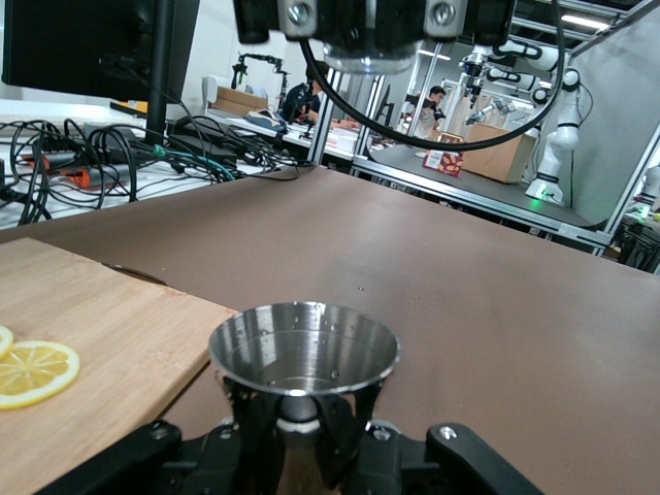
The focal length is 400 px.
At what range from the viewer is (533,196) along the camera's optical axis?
2.521m

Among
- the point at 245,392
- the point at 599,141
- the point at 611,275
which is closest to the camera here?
the point at 245,392

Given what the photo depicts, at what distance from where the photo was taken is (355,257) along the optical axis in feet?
2.147

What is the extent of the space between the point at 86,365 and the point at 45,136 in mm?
586

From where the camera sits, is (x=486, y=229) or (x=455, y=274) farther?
(x=486, y=229)

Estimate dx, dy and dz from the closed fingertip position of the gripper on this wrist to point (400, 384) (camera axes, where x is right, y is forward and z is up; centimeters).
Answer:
(7.3, 21.0, -6.2)

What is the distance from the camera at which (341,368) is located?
0.129 metres

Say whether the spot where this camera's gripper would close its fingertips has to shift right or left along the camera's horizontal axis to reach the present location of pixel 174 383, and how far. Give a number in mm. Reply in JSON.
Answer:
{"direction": "left", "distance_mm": 101}

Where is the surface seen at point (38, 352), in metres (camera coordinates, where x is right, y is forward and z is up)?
(-0.198, 0.266, -0.067)

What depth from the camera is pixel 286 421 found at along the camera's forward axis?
0.089 meters

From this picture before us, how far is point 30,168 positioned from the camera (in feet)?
2.068

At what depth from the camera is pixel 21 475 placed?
0.196 meters

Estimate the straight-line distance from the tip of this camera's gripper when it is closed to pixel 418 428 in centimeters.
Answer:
19.7

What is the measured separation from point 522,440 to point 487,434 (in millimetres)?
33

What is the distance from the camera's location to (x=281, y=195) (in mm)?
902

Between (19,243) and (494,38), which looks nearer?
(494,38)

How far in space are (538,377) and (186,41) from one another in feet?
3.553

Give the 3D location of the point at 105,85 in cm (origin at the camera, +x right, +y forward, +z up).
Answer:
(-48.7, 84.5, 35.6)

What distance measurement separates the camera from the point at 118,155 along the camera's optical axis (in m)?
0.703

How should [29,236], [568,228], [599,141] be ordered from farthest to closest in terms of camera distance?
[599,141] → [568,228] → [29,236]

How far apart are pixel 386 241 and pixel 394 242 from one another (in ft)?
0.062

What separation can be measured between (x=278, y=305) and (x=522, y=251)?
3.367 feet

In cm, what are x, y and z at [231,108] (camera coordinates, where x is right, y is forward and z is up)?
(-64.4, 250.9, 90.2)

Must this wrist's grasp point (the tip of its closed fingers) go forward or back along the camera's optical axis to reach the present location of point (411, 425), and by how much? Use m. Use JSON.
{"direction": "forward", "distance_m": 0.163}

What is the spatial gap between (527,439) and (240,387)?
13.77 inches

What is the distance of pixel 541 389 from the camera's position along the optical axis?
17.02 inches

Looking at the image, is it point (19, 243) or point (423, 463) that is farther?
point (19, 243)
